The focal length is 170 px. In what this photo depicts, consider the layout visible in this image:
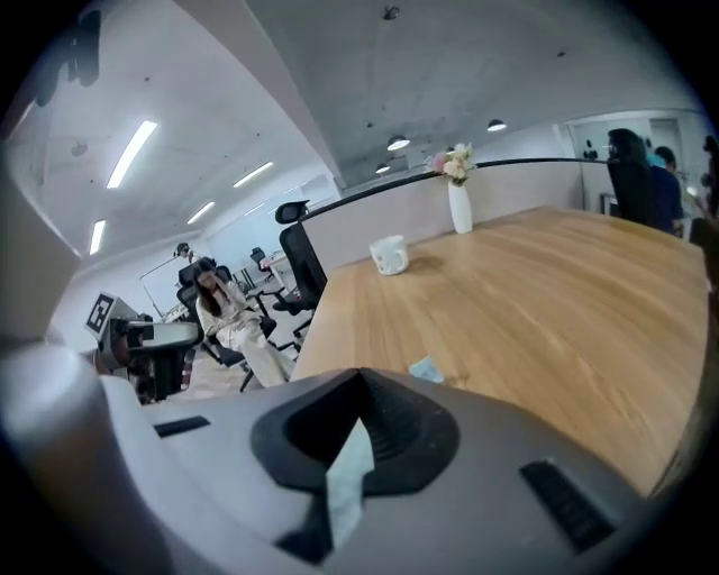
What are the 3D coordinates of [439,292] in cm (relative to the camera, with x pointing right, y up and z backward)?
(15.7, -1.8, -31.5)

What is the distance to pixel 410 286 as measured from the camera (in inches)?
14.78

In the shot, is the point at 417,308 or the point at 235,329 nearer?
the point at 417,308

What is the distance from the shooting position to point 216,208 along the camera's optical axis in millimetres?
3996

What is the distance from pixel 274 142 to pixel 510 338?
5395 mm

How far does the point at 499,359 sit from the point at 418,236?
598 millimetres

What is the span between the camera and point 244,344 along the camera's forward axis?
0.94 m

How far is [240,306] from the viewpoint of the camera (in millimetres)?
1204

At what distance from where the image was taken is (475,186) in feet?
1.90

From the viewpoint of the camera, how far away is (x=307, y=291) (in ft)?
4.11

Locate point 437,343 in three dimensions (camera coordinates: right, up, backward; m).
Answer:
(0.107, -0.082, -0.215)

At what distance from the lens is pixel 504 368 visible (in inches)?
5.58

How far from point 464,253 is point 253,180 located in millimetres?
5563

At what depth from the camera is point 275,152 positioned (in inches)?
138.89

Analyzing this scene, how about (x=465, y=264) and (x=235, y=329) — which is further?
(x=235, y=329)

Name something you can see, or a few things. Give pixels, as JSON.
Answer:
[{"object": "pouch", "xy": [428, 368]}]

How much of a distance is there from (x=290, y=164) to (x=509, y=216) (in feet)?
16.83

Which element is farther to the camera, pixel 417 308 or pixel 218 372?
pixel 218 372
